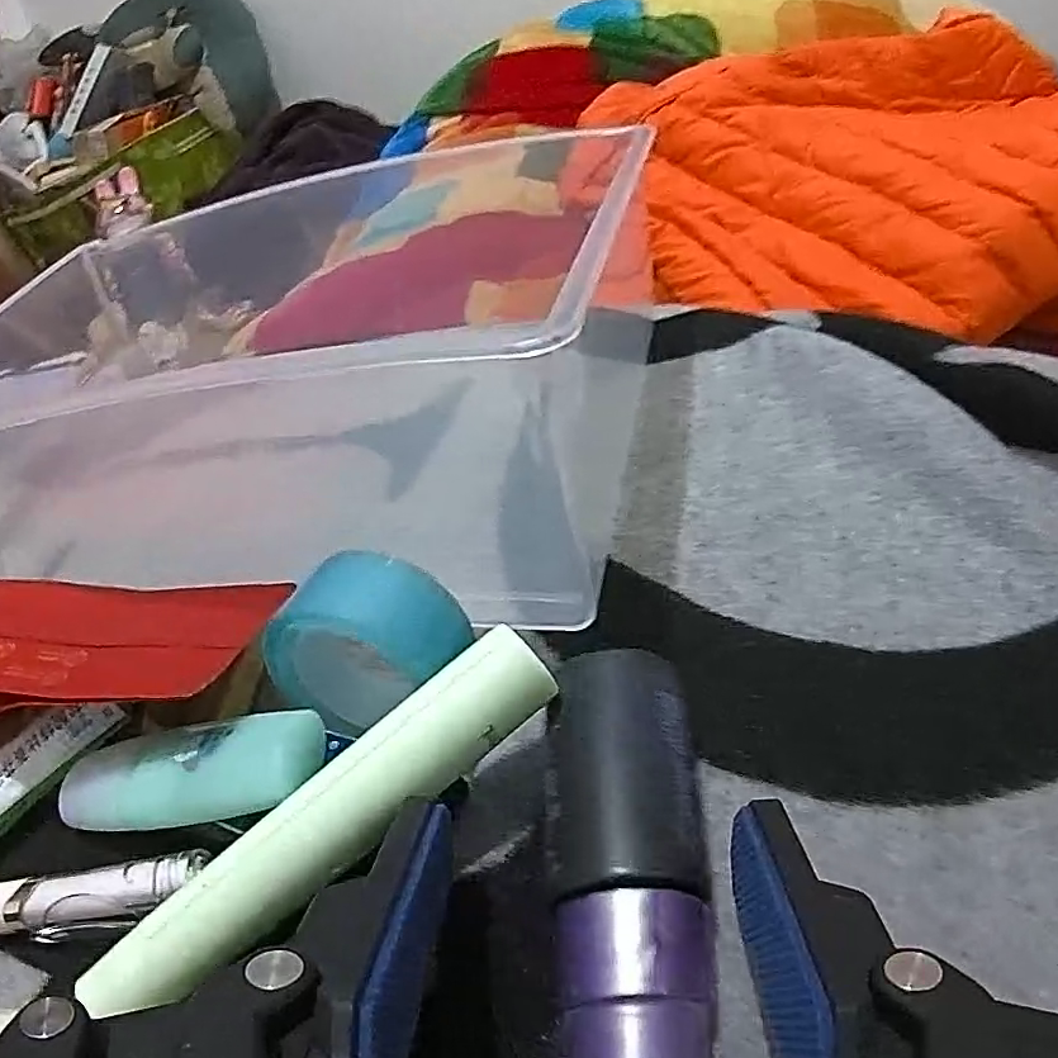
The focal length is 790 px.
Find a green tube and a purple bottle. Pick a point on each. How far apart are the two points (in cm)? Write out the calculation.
Green tube: at (498, 683), depth ≈ 12.9 cm
Purple bottle: at (625, 838), depth ≈ 11.4 cm
Offset in the image plane ≈ 3.0 cm
Depth offset = 12.9 - 11.4 = 1.5 cm
Total distance = sqrt(offset in the image plane^2 + depth offset^2) = sqrt(3.0^2 + 1.5^2) = 3.4 cm
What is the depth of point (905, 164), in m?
0.378
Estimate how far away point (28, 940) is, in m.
0.130
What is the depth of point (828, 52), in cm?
44.4
